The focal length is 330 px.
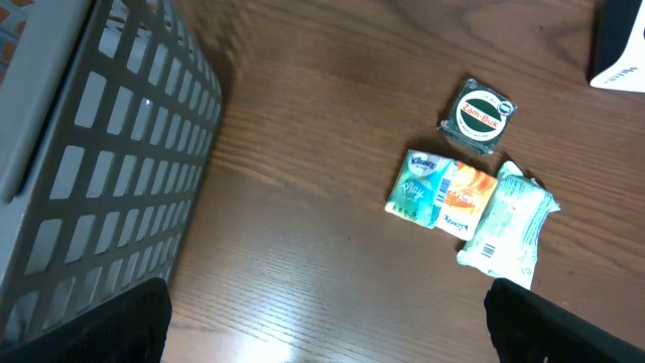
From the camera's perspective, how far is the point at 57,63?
13.1cm

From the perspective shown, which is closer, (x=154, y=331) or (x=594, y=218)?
(x=154, y=331)

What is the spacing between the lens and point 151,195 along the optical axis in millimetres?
258

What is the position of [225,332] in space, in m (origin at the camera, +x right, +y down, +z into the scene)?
(-0.116, 0.175, 0.379)

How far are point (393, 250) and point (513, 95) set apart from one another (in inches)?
9.09

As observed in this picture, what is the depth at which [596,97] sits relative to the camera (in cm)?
38.1

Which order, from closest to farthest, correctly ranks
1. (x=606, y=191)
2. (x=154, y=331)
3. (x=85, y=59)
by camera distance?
(x=154, y=331), (x=85, y=59), (x=606, y=191)

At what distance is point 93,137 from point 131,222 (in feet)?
0.290

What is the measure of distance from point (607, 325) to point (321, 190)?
361mm

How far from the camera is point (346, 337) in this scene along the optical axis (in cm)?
37.6

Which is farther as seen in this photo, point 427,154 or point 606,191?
point 606,191

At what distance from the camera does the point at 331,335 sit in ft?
1.235

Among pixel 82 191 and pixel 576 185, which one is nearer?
pixel 82 191

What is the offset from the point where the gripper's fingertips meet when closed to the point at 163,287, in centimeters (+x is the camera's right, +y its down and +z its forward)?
(-4.7, -0.2, 0.2)

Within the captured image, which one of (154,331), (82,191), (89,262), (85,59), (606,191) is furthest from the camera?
(606,191)

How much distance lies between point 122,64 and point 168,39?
0.052 m

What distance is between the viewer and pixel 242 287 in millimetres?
380

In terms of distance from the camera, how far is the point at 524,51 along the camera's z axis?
0.385 meters

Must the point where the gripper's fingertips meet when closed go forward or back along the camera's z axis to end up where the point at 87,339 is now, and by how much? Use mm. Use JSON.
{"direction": "back", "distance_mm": 27}

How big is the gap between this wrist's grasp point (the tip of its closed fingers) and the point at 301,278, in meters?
0.296

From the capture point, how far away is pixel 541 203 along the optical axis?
1.129 ft

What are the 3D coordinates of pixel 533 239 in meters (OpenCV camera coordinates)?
(0.220, 0.061, 0.342)

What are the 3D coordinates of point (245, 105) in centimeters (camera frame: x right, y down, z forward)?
(-9.4, -9.1, 38.8)

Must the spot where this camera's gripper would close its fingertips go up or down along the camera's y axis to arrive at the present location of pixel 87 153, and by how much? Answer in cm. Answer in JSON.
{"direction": "up", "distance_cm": 4.8}

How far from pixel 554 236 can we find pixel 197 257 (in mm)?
417

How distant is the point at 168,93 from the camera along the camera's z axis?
0.236 metres

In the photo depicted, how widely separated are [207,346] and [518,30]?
0.523m
